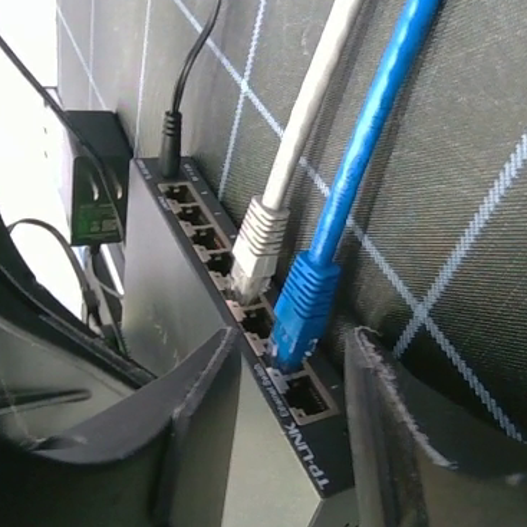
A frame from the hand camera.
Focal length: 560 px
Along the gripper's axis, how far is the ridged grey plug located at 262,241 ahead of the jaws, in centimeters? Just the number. 2.9
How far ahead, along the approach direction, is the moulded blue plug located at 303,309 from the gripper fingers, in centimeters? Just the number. 0.6
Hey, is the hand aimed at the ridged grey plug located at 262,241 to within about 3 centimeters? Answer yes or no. yes
